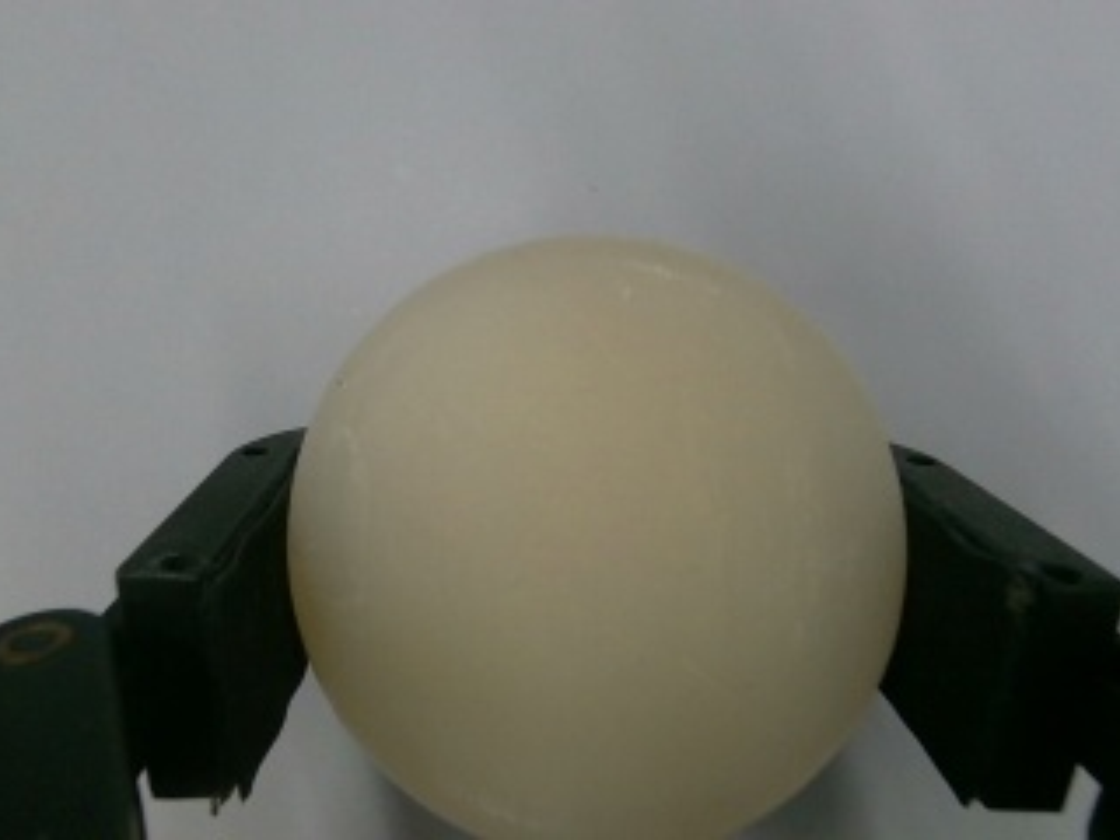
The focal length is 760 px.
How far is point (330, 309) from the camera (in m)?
0.116
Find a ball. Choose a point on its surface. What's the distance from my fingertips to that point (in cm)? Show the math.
Where the fingertips would meet: at (559, 464), depth ≈ 11.2 cm
Ball: at (596, 509), depth ≈ 6.2 cm
Forward = object depth - fingertip depth = 6.2 - 11.2 = -5.0 cm
Right of the fingertips ≈ -0.1 cm
Down from the fingertips ≈ 0.1 cm
Straight-line distance = √(forward² + right² + down²) = √((-5.0)² + (-0.1)² + 0.1²) = 5.0 cm
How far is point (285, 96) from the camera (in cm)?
12.2
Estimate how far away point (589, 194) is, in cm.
11.7
